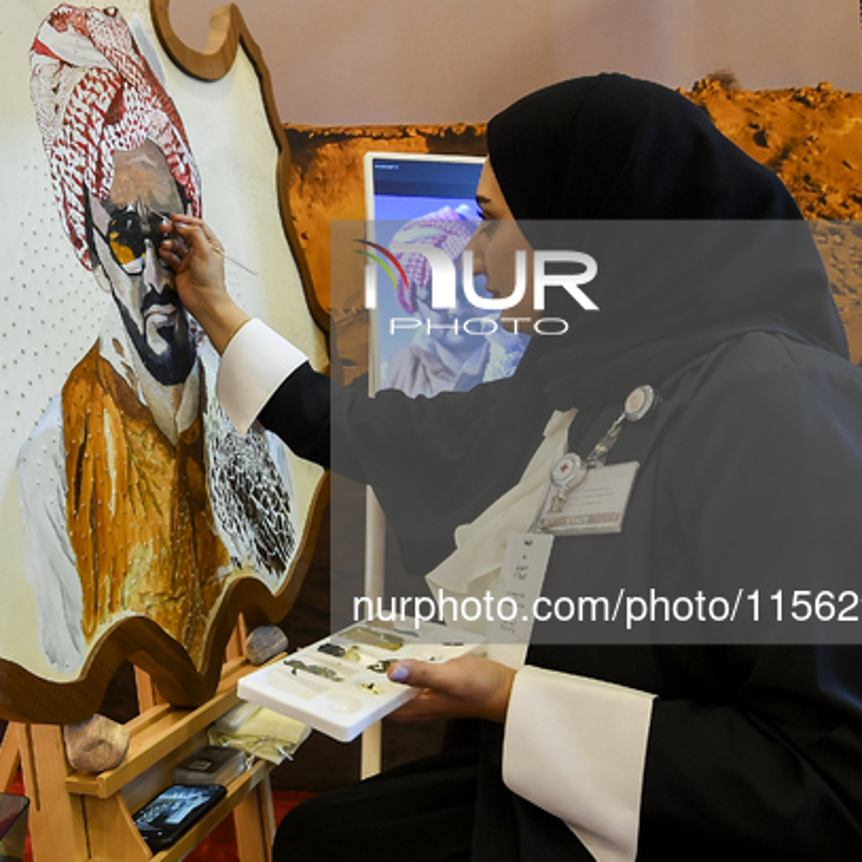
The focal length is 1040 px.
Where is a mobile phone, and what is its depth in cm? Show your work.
Position in the image: (176, 812)
Edges: (140, 833), (221, 784)
Size in pixels = sqrt((221 - 140)^2 + (833 - 784)^2) = 95 px
True size: about 9.0 cm
Depth = focal length * true size / size in pixels = 1040 * 9.0 / 95 = 98.5 cm
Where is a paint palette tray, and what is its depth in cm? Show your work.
Position in the image: (352, 674)
Edges: (242, 697), (481, 638)
Size in pixels = sqrt((481 - 242)^2 + (697 - 638)^2) = 246 px
True size: about 20.0 cm
Depth = focal length * true size / size in pixels = 1040 * 20.0 / 246 = 84.6 cm
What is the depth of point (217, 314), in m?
1.08
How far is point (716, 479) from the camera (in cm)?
80.5
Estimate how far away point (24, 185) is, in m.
0.81
